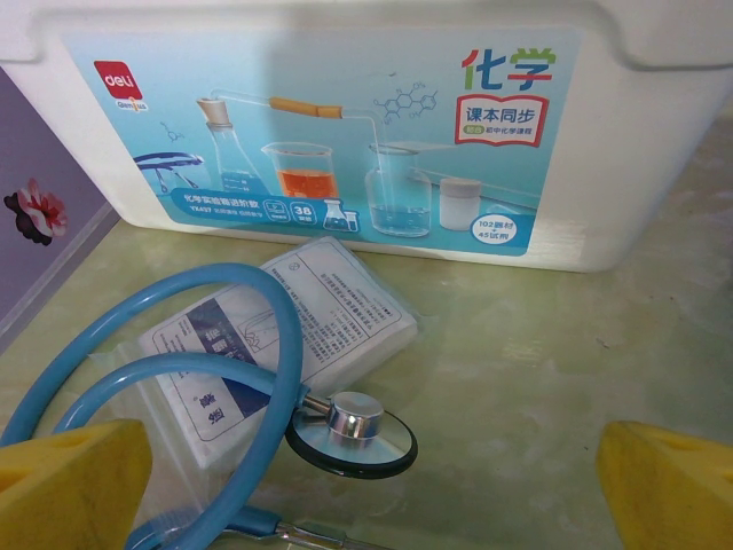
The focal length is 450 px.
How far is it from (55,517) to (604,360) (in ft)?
0.602

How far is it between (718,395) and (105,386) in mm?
230

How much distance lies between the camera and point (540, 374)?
0.181 m

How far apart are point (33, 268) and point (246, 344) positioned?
0.740 ft

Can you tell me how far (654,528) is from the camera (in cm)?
7.9

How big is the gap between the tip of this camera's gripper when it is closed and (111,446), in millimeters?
49

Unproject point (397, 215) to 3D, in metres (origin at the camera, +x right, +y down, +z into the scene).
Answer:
(0.014, -0.026, 0.199)

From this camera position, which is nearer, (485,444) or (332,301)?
(485,444)

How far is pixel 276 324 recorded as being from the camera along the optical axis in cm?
17.9

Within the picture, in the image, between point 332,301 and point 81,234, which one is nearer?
point 332,301

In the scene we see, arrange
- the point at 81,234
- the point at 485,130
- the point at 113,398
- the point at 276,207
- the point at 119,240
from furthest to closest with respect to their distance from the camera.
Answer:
1. the point at 81,234
2. the point at 119,240
3. the point at 276,207
4. the point at 113,398
5. the point at 485,130

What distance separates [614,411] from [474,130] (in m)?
0.116

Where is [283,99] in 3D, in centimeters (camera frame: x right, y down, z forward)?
(-3.0, -6.4, 16.4)

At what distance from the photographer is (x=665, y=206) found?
238 millimetres

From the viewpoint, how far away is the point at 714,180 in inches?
9.80

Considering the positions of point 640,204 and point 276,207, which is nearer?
point 640,204

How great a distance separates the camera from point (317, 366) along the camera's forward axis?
168mm

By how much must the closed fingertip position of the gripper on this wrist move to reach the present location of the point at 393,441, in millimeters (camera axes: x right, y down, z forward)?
(8, 27, 57)

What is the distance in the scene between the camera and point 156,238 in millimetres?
257

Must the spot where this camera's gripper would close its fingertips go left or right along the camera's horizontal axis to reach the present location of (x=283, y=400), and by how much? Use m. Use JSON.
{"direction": "left", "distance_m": 0.028}

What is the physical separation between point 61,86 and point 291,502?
0.188m

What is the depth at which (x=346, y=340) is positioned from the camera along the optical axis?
0.575ft

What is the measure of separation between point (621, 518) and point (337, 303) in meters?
0.122

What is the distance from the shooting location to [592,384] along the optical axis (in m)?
0.175

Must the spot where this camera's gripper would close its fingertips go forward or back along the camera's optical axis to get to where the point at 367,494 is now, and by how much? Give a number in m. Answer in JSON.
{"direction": "forward", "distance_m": 0.061}

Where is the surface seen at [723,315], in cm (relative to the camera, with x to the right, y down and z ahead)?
(15.3, 1.8, 19.0)

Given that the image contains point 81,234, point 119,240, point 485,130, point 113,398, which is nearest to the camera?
point 485,130
